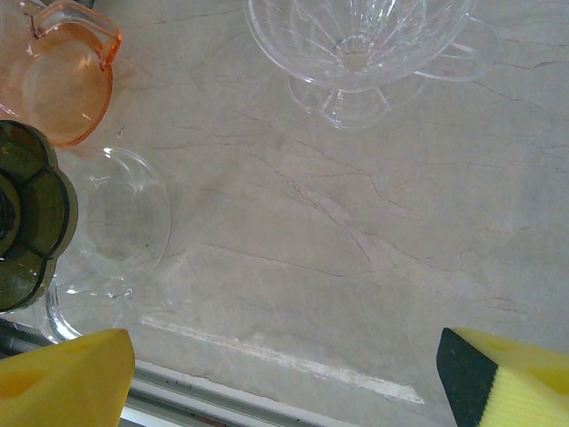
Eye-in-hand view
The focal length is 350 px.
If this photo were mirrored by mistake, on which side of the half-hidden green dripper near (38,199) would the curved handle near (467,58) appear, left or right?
Left.
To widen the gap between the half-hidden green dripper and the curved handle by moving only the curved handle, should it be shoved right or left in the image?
Right.
